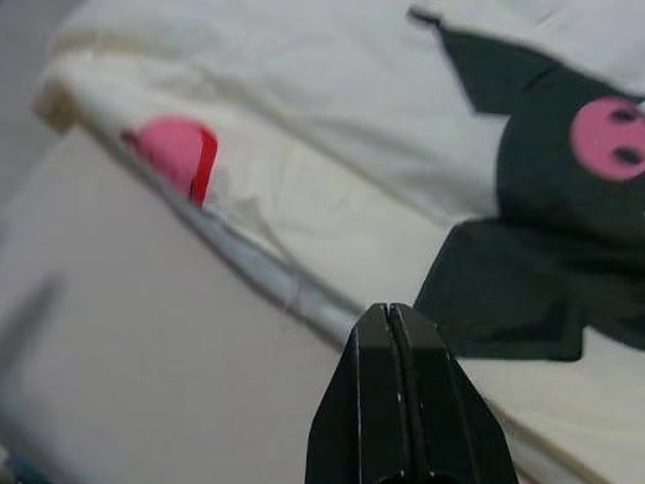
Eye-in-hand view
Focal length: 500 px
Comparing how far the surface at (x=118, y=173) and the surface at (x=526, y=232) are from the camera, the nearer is the surface at (x=526, y=232).
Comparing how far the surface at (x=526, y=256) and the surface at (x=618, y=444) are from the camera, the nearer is the surface at (x=618, y=444).
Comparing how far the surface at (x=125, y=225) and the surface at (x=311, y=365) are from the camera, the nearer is the surface at (x=311, y=365).
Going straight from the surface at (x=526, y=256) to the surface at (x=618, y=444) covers 8cm.
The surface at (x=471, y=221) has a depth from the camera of 22cm.
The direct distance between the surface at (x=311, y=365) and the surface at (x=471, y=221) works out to 10cm.
